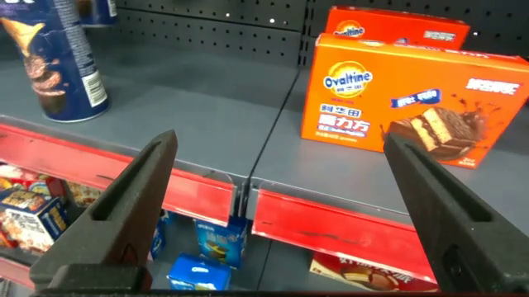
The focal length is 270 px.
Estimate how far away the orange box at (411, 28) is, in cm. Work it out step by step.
True size: about 17.1 cm
Edges: (328, 20), (466, 34)
Size in the image = sqrt((466 - 328)^2 + (34 - 20)^2) = 139 px
Distance = focal length * true size / size in the image = 270 * 17.1 / 139 = 33.2 cm
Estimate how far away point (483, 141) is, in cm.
25.1
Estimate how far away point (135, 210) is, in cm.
8.1
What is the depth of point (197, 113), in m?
0.322
